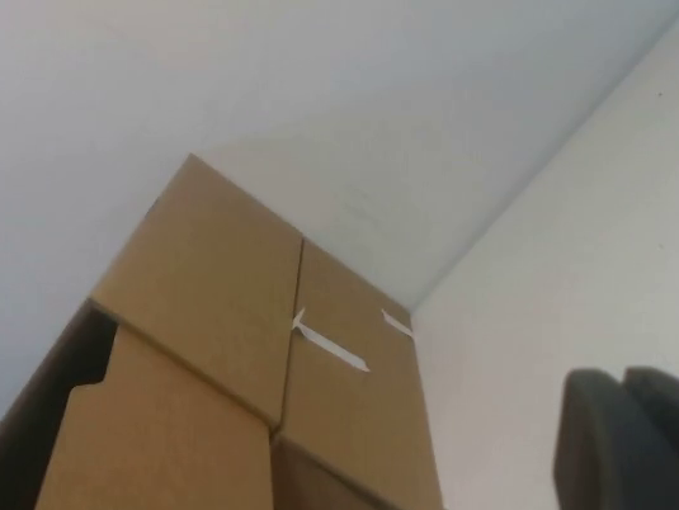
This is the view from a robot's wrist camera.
Query: So how far away from us is the spot at pixel (600, 404) in this picture? Give it in inches. Leave out the unit.
Result: 3.8
Query: ok so the spot at pixel (609, 464) and the spot at pixel (566, 461), which one is further away from the camera in this shot
Result: spot at pixel (566, 461)
Query: Find the distance between the spot at pixel (618, 398) and the camera. Give it in inches. Leave out the unit.
Result: 3.9
Query: What's the 3D distance the spot at pixel (566, 461) to the spot at pixel (618, 398)? Give it in inches. Leave out the unit.
Result: 0.8
Query: Determine the distance from the spot at pixel (600, 404) to the spot at pixel (609, 464). Give it in inches. Leave out the unit.
Result: 0.7
